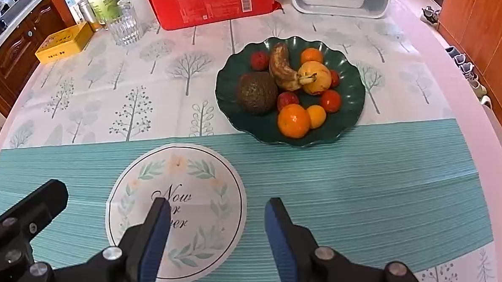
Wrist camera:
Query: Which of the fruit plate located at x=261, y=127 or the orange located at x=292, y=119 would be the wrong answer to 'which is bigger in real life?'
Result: the orange
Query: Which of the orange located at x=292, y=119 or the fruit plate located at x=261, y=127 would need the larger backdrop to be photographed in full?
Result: the fruit plate
